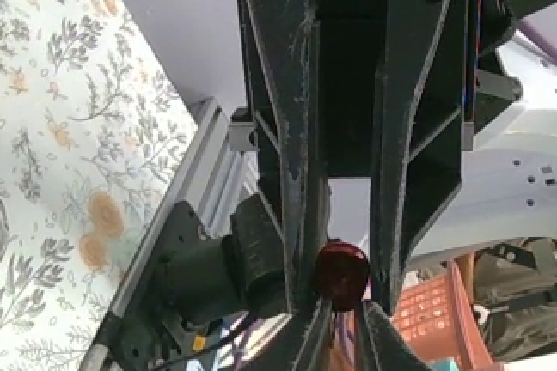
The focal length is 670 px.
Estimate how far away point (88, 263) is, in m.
0.469
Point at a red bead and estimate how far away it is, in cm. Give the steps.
Pixel: (341, 270)
Edge pixels: (341, 243), (341, 311)
Span in the image = 311 − 243 = 68 px
Real span ≈ 1.5 cm
Distance = focal length × real span / span in the image = 670 × 1.5 / 68 = 14.8 cm
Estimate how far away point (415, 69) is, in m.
0.158
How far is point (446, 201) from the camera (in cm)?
19.8
